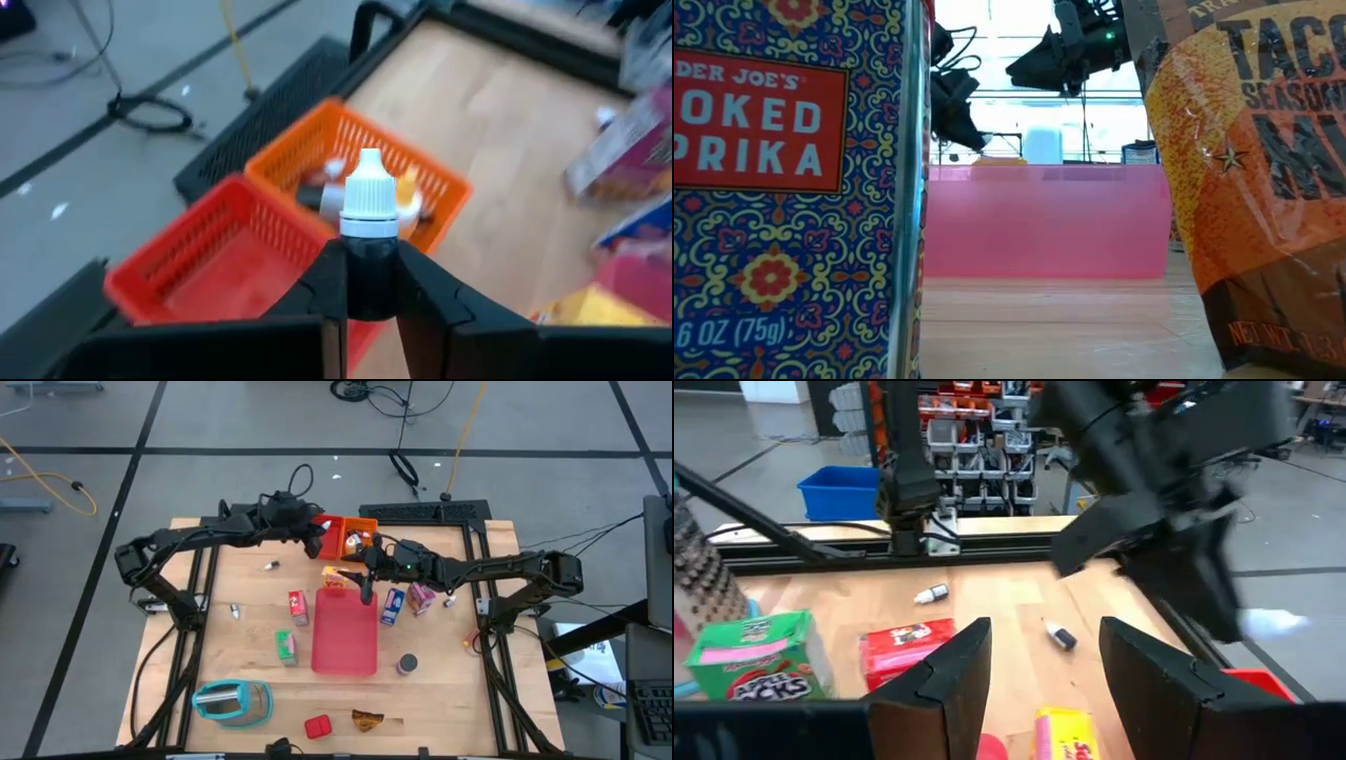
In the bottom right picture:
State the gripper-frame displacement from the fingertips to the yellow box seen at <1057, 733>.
0.016 meters to the right; 0.099 meters down; 0.053 meters forward
